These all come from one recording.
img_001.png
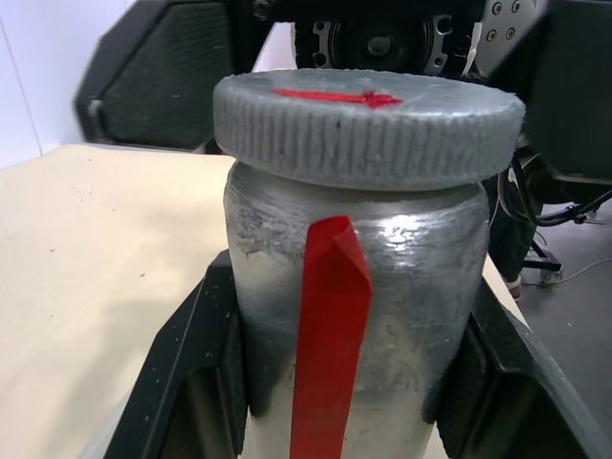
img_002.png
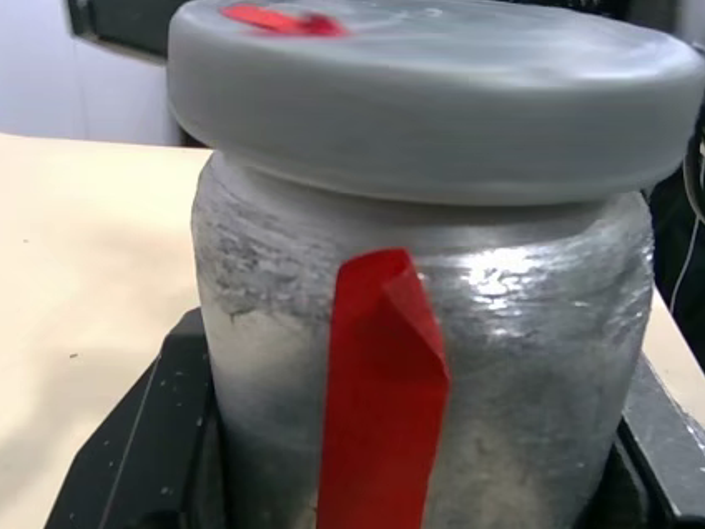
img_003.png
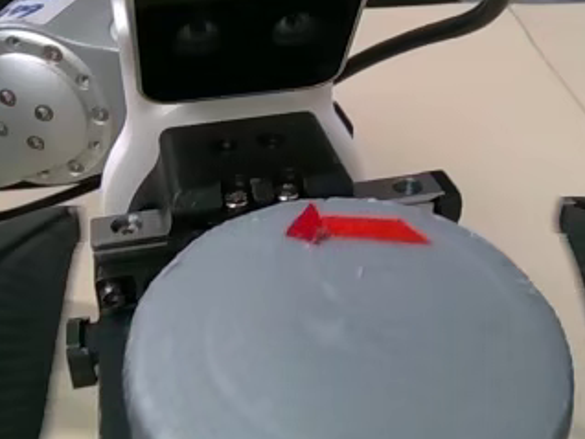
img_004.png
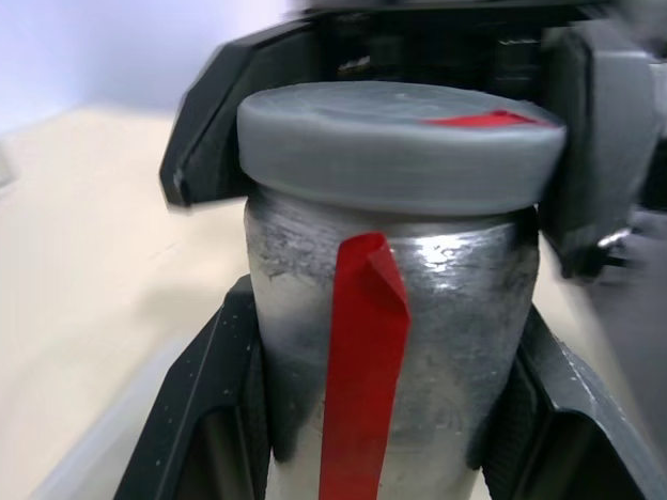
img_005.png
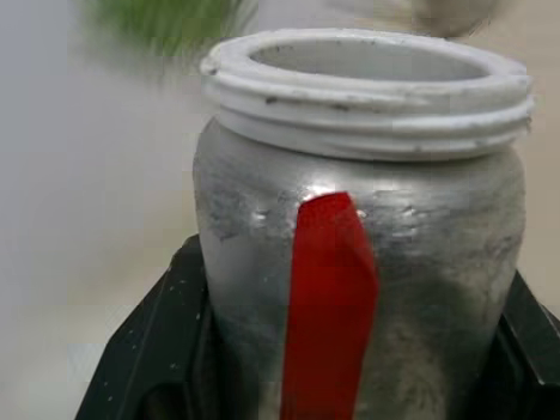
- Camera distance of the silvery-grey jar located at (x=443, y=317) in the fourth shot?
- 2.2 in
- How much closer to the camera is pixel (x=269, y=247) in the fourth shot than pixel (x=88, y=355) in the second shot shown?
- 12.6 in
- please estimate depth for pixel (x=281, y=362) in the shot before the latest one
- 2.6 in
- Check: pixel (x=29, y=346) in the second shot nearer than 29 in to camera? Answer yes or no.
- yes
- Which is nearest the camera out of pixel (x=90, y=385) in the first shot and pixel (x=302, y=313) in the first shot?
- pixel (x=302, y=313) in the first shot
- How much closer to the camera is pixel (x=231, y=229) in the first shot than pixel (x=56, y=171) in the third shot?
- 7.0 in
